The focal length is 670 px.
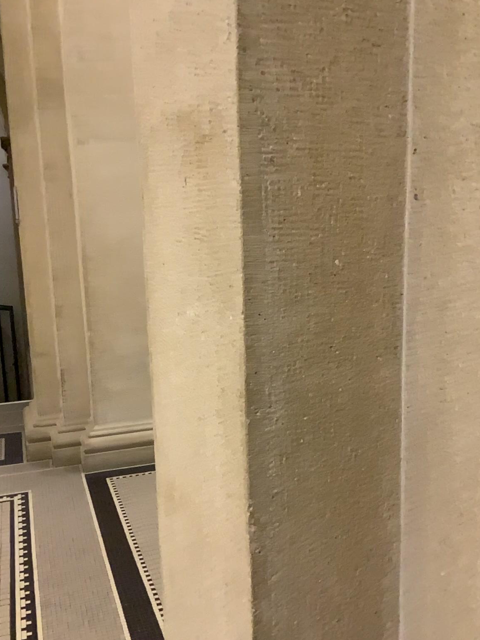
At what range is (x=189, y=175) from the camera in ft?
2.64

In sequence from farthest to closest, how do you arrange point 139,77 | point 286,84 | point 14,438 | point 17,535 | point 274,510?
point 14,438, point 17,535, point 139,77, point 274,510, point 286,84

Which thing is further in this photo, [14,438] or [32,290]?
[14,438]

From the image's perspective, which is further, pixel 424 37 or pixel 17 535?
pixel 17 535

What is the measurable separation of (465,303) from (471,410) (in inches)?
3.9

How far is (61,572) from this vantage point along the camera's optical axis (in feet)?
9.80

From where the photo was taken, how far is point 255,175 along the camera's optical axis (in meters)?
0.65

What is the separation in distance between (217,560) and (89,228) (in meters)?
3.58

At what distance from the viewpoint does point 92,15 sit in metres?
3.94

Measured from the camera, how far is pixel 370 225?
702 mm

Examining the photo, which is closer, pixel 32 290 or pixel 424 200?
pixel 424 200

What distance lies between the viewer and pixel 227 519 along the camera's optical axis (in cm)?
77

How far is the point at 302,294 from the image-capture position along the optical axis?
2.26 feet

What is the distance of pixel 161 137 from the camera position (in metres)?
0.95

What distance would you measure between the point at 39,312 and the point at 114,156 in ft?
3.69

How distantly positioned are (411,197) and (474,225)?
11 cm

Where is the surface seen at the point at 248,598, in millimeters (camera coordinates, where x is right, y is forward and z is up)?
(10, 724, -305)

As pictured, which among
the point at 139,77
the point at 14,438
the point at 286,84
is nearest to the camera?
the point at 286,84

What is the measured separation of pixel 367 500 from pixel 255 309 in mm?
262

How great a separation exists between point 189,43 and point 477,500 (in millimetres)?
577

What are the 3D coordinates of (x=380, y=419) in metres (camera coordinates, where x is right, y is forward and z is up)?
(0.16, 0.74, -0.11)

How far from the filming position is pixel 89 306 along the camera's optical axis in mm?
4238

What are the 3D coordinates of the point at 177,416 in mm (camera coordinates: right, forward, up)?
(-95, 1005, -146)
